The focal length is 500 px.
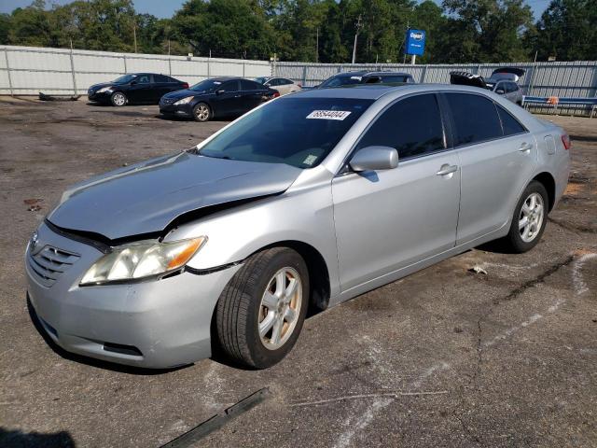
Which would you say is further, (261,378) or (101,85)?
(101,85)

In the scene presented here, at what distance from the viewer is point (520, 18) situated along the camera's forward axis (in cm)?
6216

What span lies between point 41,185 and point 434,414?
22.0 ft

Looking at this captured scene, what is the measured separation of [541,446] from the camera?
2279 millimetres

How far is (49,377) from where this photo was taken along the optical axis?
2760mm

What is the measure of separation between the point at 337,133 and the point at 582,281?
2.51 m

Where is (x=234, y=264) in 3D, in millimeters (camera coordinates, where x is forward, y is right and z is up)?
(2561, -325, -206)

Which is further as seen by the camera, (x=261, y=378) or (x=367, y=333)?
(x=367, y=333)

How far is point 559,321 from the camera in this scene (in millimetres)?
3490

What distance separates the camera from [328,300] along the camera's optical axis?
312 cm

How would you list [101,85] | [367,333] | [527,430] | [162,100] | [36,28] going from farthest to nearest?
1. [36,28]
2. [101,85]
3. [162,100]
4. [367,333]
5. [527,430]

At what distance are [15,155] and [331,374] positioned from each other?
9.19 metres

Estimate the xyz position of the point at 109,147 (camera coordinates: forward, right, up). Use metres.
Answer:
(10.91, -4.09, 1.65)

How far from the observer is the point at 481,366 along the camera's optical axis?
9.58 feet

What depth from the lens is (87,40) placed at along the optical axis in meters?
75.0

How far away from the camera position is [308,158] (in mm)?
3225

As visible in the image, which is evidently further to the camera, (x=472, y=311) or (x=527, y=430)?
(x=472, y=311)

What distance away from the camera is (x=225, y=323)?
8.53ft

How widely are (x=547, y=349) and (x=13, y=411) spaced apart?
3.01 m

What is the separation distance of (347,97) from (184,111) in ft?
46.0

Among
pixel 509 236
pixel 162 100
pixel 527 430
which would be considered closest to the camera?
pixel 527 430

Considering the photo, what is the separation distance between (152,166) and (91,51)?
28571mm

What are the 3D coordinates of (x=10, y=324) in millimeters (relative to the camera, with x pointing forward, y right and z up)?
(3309, -1889, -658)
